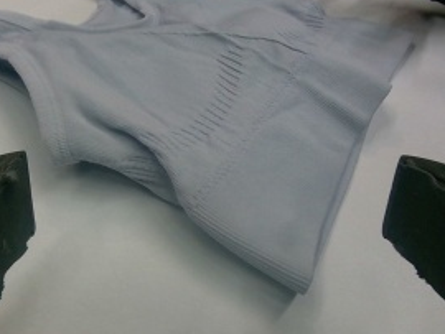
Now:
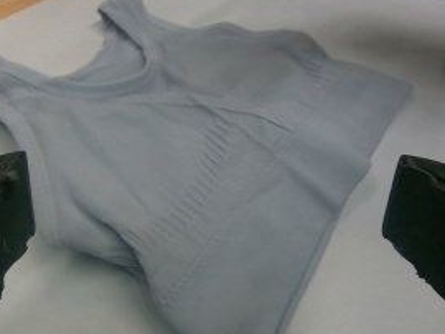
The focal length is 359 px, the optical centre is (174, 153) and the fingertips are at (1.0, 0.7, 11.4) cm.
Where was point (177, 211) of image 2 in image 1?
[196, 123]
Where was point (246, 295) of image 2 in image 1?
[282, 202]
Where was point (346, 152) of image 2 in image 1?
[366, 73]
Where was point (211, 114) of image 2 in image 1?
[223, 41]
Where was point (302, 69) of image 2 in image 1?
[302, 22]
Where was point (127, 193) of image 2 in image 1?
[141, 106]
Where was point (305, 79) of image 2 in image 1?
[308, 29]
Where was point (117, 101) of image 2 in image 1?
[122, 31]
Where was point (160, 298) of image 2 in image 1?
[189, 199]
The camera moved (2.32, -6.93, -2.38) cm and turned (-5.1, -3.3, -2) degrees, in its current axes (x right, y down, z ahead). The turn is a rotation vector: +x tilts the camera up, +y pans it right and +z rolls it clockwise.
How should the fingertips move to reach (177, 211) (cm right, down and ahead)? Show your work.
Same point in image 1: (196, 123)
Lens distortion: small
Without the rotation = (196, 123) rotated by (5.1, 3.3, 2) degrees = (219, 91)
Parallax in y = 91 - 211 = -120 px
Pixels from centre = 91 - 153 = -62 px
Depth = (focal length * move down - pixels from centre * move ahead) / parallax = (359 * (-6.93) - (-62) * (-2.38)) / (-120) = (-2487.87 - 147.56) / (-120) = -2635.43 / (-120) = 22.0 cm
Right of the camera = (x - centre x) * depth / focal length = (177 - 174) * 22.0 / 359 = 0.2 cm
Down from the camera = (y - centre y) * depth / focal length = (211 - 153) * 22.0 / 359 = 3.6 cm
From the fingertips = (right, down, depth) - fingertips = (0.2, 3.6, 22.0) - (1.0, 0.7, 11.4) = (-0.8, 2.9, 10.6) cm
Would the fingertips close on that exact spot? no
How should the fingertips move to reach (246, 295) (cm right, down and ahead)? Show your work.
Same point in image 1: (282, 202)
Lens distortion: small
Without the rotation = (282, 202) rotated by (5.1, 3.3, 2) degrees = (303, 175)
Parallax in y = 175 - 295 = -120 px
Pixels from centre = 175 - 153 = 22 px
Depth = (focal length * move down - pixels from centre * move ahead) / parallax = (359 * (-6.93) - 22 * (-2.38)) / (-120) = (-2487.87 - (-52.36)) / (-120) = -2435.51 / (-120) = 20.3 cm
Right of the camera = (x - centre x) * depth / focal length = (246 - 174) * 20.3 / 359 = 4.1 cm
Down from the camera = (y - centre y) * depth / focal length = (295 - 153) * 20.3 / 359 = 8.0 cm
From the fingertips = (right, down, depth) - fingertips = (4.1, 8.0, 20.3) - (1.0, 0.7, 11.4) = (3.1, 7.3, 8.9) cm
Would the fingertips close on that exact spot? no
